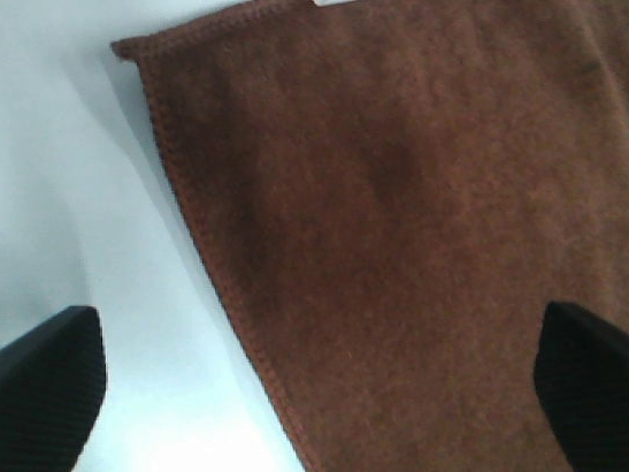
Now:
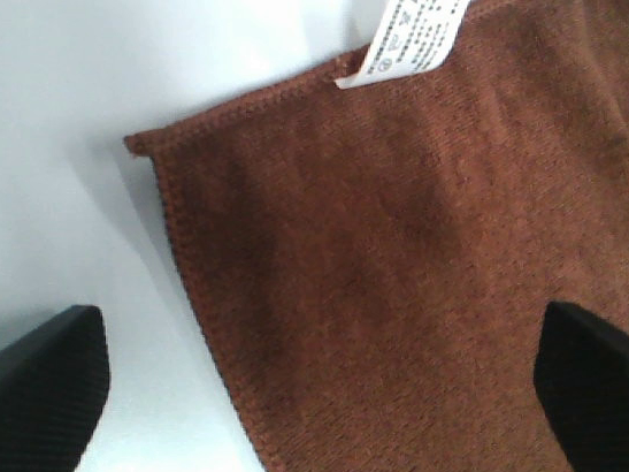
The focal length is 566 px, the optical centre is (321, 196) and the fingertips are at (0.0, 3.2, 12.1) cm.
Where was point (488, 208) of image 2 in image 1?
[463, 130]
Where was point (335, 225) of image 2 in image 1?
[314, 139]
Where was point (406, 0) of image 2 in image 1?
out of view
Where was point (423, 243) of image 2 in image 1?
[400, 161]
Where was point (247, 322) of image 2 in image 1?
[233, 227]
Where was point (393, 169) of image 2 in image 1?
[371, 88]
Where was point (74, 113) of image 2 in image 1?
[65, 20]
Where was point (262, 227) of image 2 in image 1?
[245, 137]
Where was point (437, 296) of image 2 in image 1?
[413, 212]
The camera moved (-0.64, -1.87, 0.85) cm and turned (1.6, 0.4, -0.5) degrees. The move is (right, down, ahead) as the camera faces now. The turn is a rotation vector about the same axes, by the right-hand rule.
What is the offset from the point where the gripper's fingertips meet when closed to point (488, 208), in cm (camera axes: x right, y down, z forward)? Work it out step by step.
In image 1: (463, 130)
Lens distortion: small
Corrected for the turn = (463, 130) rotated by (-1.6, -0.4, 0.5) degrees = (459, 147)
Parallax in y = 147 - 208 = -61 px
Pixels from centre = 147 - 196 = -49 px
Depth = (focal length · move down - pixels from centre · move ahead) / parallax = (566 · (-1.87) - (-49) · 0.85) / (-61) = (-1058.42 - (-41.65)) / (-61) = -1016.77 / (-61) = 16.7 cm
Right of the camera = (x - centre x) · depth / focal length = (488 - 321) · 16.7 / 566 = 4.9 cm
Down from the camera = (y - centre y) · depth / focal length = (208 - 196) · 16.7 / 566 = 0.4 cm
Offset = (right, down, depth) - fingertips = (4.9, 0.4, 16.7) - (0.0, 3.2, 12.1) = (4.9, -2.8, 4.6) cm
Between the fingers? no
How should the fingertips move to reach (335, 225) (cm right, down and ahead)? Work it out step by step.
In image 1: (314, 139)
Lens distortion: small
Corrected for the turn = (314, 139) rotated by (-1.6, -0.4, 0.5) degrees = (310, 155)
Parallax in y = 155 - 225 = -70 px
Pixels from centre = 155 - 196 = -41 px
Depth = (focal length · move down - pixels from centre · move ahead) / parallax = (566 · (-1.87) - (-41) · 0.85) / (-70) = (-1058.42 - (-34.85)) / (-70) = -1023.57 / (-70) = 14.6 cm
Right of the camera = (x - centre x) · depth / focal length = (335 - 321) · 14.6 / 566 = 0.4 cm
Down from the camera = (y - centre y) · depth / focal length = (225 - 196) · 14.6 / 566 = 0.7 cm
Offset = (right, down, depth) - fingertips = (0.4, 0.7, 14.6) - (0.0, 3.2, 12.1) = (0.4, -2.5, 2.5) cm
Between the fingers? no
